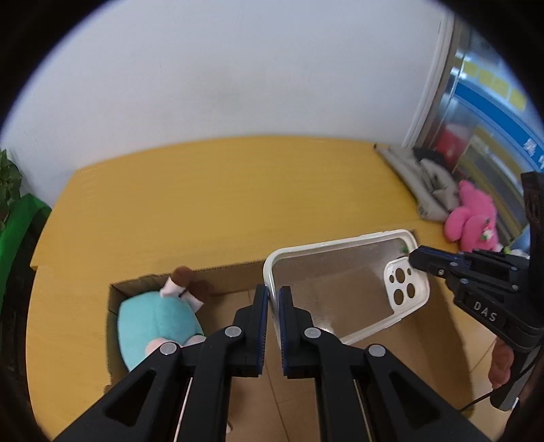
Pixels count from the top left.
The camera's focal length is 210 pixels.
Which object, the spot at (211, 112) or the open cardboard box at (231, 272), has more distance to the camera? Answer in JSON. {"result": "spot at (211, 112)"}
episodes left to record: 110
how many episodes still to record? 110 episodes
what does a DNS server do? It translates domain names into IP addresses so computers can find each other.
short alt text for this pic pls Wrist-cam view of a white-rimmed item over a cardboard box
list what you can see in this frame A yellow tabletop, a cardboard box, a light blue plush, a white-rimmed flat item with a holed handle, a pink plush, grey fabric-like items and black gripper parts.
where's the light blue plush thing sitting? It's inside the open cardboard box, on the left side.
